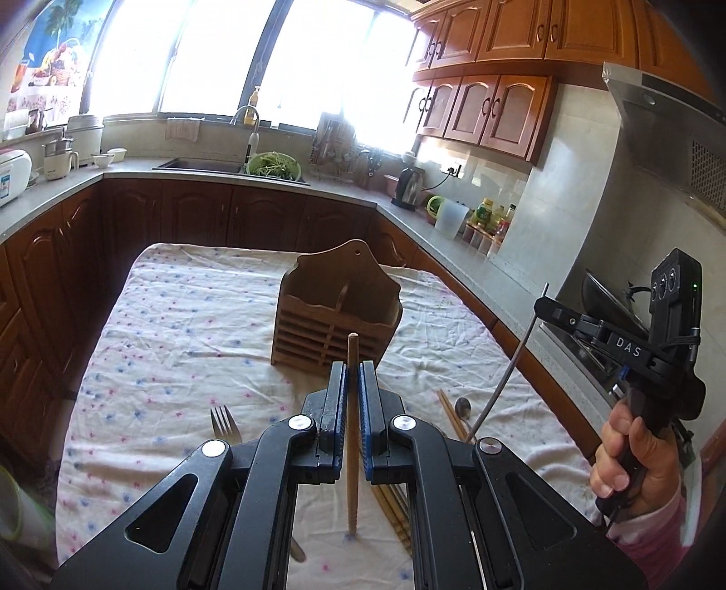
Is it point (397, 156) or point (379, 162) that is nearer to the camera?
point (379, 162)

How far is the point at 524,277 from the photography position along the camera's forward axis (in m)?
0.919

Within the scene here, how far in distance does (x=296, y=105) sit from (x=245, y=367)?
1866mm

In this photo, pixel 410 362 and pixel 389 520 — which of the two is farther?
pixel 410 362

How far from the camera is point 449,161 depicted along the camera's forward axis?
5.409 ft

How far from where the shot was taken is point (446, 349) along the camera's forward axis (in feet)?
1.742

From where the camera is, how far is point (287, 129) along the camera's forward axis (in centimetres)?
157.7

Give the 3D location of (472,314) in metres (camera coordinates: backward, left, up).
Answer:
(-0.692, -0.327, -0.045)

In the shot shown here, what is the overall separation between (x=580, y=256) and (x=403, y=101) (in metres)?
1.635

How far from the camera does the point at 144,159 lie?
1.150 m

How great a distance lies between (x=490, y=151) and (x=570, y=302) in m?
0.788

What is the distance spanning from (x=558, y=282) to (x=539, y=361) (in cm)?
41.6

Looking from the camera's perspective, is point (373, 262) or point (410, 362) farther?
point (410, 362)

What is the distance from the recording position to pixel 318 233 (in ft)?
4.573

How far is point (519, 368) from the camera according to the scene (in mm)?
584

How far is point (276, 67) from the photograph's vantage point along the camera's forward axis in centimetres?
137.1

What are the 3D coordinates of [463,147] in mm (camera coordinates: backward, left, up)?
(-1333, -652, 852)

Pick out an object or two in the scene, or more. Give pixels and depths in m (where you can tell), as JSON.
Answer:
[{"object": "cloth-covered table", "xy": [182, 318], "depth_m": 0.391}, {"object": "wooden utensil holder", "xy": [338, 313], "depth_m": 0.328}, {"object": "wooden chopstick", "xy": [353, 431], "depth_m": 0.117}, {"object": "range hood", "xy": [667, 132]}]
